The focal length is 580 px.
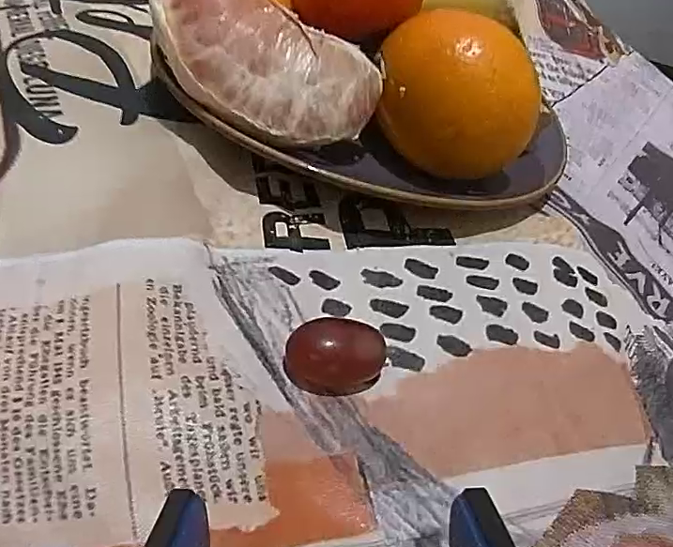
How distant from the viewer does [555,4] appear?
420 mm

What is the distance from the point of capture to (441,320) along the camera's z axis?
0.610ft

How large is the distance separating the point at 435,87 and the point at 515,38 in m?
0.044

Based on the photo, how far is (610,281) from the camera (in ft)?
0.740

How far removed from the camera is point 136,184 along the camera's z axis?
19.3cm

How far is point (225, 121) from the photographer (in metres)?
0.194

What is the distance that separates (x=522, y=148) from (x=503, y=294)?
0.187 ft

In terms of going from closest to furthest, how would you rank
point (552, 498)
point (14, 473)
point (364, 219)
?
point (14, 473) → point (552, 498) → point (364, 219)

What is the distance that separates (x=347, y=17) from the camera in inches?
7.85

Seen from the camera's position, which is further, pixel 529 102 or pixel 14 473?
pixel 529 102

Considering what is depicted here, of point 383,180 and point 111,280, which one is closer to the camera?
point 111,280

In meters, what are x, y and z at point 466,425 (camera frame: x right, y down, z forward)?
(0.038, 0.044, 0.162)

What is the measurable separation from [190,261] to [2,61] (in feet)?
0.501

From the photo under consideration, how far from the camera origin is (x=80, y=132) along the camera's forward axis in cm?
20.2

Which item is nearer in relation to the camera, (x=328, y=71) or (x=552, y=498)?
(x=552, y=498)

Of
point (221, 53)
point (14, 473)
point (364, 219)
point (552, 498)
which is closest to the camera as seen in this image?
point (14, 473)

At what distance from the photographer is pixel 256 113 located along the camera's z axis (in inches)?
7.46

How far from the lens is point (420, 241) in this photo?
0.688ft

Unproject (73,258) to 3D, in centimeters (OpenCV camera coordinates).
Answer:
(-8.3, -0.7, 17.0)

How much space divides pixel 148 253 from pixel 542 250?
146mm

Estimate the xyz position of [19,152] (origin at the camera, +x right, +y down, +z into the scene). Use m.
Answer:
(-0.117, -0.049, 0.189)

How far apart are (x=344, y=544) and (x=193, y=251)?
3.96 inches

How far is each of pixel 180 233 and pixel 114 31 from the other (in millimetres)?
149
